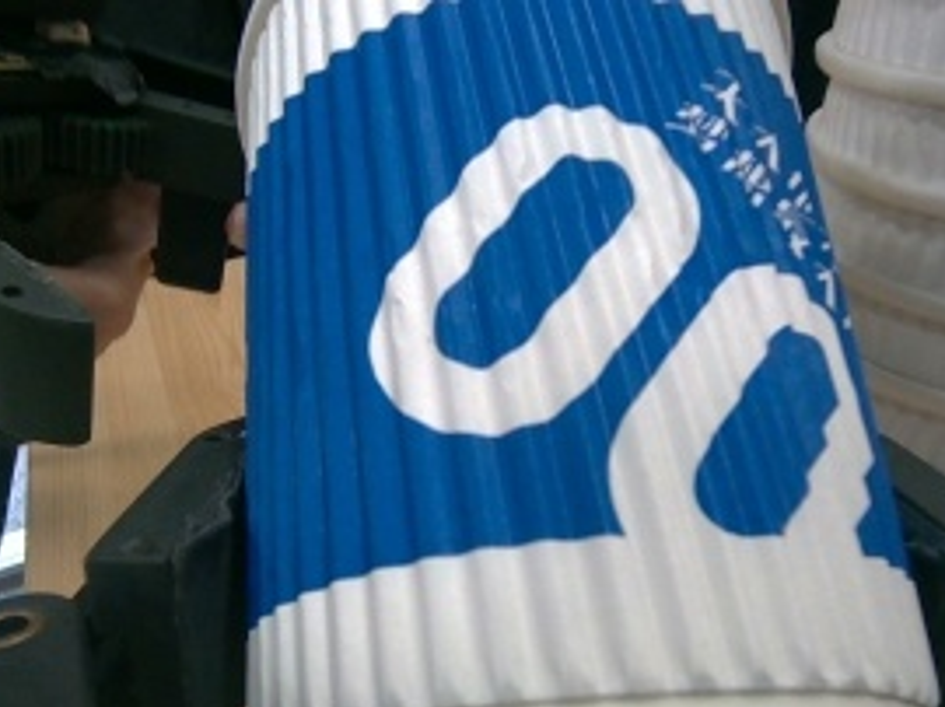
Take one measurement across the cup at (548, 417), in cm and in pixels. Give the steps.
Real size: about 5.6 cm
Edges: (250, 421), (873, 413)
Size in the image = sqrt((873 - 250)^2 + (421 - 413)^2) = 623 px
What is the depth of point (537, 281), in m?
0.061
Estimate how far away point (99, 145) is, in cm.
17.5
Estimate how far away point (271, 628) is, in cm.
6.4
